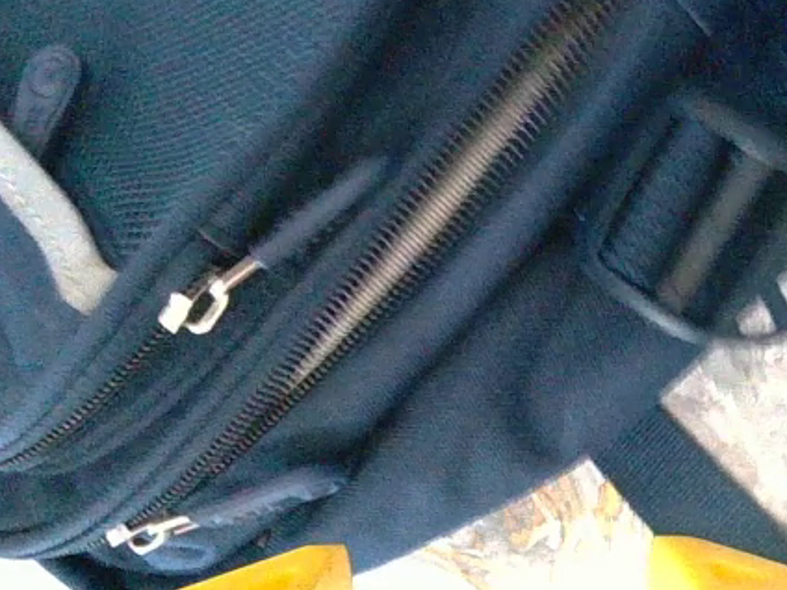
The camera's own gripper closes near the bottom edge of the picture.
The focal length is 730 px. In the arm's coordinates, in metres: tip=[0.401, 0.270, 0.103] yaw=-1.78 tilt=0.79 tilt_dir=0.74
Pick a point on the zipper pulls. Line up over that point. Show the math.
Zipper pulls: at (203, 303)
Spot straight below the gripper: (735, 456)
Offset right in the picture ≈ -0.068 m
Offset up in the picture ≈ 0.035 m
Picture right, in the arm's axes = (cos(yaw), sin(yaw)) = (cos(-1.78), sin(-1.78)) = (-0.208, -0.978)
Picture up, in the arm's axes = (-sin(yaw), cos(yaw)) = (0.978, -0.208)
Move = offset right × picture right + offset up × picture up = -0.068 × (-0.208, -0.978) + 0.035 × (0.978, -0.208) = (0.048, 0.059) m
New position = tip + move = (0.401, 0.270) + (0.048, 0.059) = (0.449, 0.329) m
Length of the move = √(0.048² + 0.059²) = 0.076 m
Lined up to begin with (within 0.02 m)? 0.076 ≥ 0.02, so no
